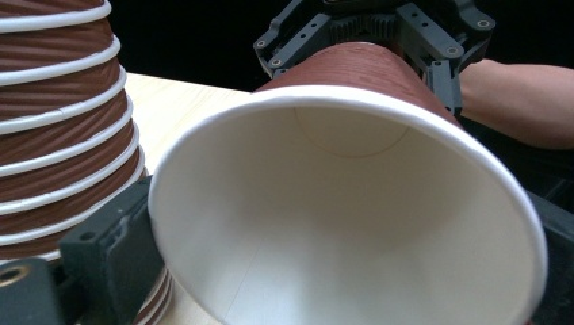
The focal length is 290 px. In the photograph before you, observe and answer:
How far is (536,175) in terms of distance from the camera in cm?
35.1

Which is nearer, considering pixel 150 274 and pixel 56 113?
pixel 150 274

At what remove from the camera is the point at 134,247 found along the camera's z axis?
0.060m

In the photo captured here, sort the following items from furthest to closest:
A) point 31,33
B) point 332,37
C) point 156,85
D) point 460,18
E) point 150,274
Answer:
point 156,85, point 332,37, point 460,18, point 31,33, point 150,274

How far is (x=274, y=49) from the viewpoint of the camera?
17.6 centimetres

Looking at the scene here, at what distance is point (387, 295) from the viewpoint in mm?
77

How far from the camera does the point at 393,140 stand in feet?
0.382

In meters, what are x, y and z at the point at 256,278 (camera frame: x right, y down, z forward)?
(-0.009, 0.032, 0.082)

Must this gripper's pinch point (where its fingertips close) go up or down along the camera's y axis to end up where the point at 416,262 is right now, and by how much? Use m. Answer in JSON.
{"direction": "down", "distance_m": 0.019}

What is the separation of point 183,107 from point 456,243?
0.459 metres

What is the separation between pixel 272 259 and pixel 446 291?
0.149 ft

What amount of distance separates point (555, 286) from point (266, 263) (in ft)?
0.208

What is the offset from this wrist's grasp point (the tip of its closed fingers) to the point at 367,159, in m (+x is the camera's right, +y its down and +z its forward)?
(0.025, -0.009, 0.015)

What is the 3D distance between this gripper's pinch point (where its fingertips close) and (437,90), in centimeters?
6.7

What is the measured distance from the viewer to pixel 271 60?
16.9 cm

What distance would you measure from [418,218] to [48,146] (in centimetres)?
12.5

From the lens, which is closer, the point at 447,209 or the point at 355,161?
the point at 447,209

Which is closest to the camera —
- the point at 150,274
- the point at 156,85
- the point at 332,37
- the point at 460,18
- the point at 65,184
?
the point at 150,274

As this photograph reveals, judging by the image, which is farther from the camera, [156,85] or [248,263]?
[156,85]

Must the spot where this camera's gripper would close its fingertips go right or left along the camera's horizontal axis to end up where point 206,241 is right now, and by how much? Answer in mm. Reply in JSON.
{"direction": "left", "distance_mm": 30}

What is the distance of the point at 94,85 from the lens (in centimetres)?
11.1

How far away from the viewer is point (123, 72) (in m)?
0.134

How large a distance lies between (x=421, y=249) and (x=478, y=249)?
0.059 ft

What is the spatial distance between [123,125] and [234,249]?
3.43 inches

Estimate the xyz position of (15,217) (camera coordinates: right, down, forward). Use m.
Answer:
(-0.101, 0.020, 0.108)

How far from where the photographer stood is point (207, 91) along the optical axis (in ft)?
1.724

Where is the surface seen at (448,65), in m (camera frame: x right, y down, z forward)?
(0.072, -0.043, 0.130)
